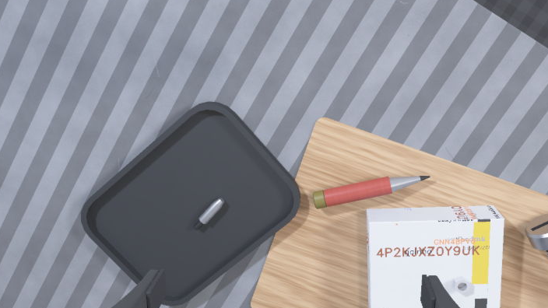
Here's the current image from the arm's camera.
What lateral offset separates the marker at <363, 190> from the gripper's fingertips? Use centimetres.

Right by 5 centimetres.

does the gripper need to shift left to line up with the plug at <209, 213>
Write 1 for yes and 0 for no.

1

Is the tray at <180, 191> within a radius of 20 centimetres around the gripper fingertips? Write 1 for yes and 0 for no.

0

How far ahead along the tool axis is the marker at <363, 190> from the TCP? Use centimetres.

28 centimetres.

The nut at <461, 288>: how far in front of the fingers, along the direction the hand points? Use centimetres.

26 centimetres.

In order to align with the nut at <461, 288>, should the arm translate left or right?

Right.

